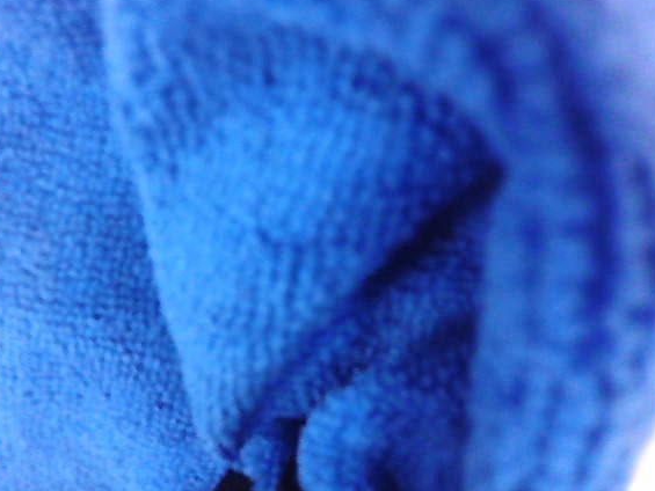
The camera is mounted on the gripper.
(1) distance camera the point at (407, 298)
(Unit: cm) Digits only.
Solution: 8.2
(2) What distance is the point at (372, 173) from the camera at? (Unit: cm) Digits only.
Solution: 7.6
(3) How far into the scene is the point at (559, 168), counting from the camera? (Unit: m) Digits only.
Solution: 0.071
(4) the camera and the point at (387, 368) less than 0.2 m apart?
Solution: Yes.
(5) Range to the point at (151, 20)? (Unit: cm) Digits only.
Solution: 7.6
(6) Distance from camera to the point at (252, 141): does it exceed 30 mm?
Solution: Yes.
